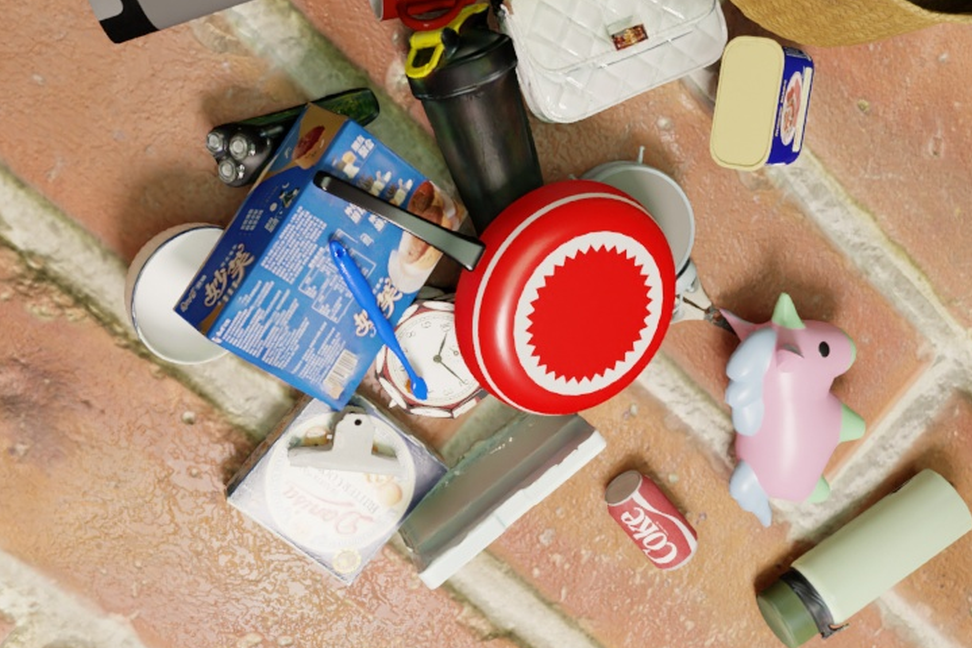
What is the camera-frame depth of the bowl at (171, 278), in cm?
102.2
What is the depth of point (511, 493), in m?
1.087
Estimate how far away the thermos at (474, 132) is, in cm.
106.6
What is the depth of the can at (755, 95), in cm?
112.8
